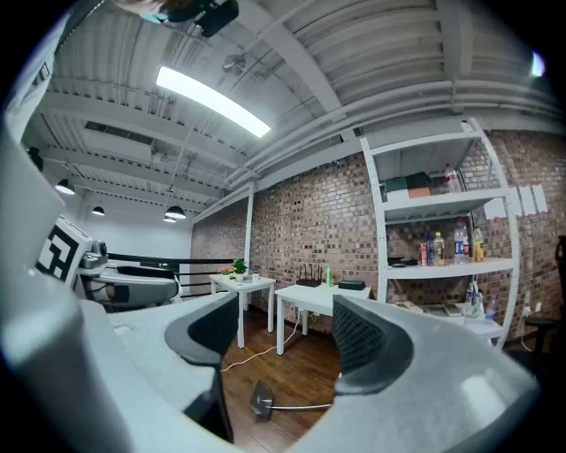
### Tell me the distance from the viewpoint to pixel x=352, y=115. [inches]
I'd estimate 53.9 inches.

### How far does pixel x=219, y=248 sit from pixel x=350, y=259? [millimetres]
roughly 3271 millimetres

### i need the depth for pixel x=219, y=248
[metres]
3.468 metres, roughly.

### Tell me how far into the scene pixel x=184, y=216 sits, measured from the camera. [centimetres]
About 280.7 centimetres.

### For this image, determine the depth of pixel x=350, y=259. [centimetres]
139.3 centimetres.

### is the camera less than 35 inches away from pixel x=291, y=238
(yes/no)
no

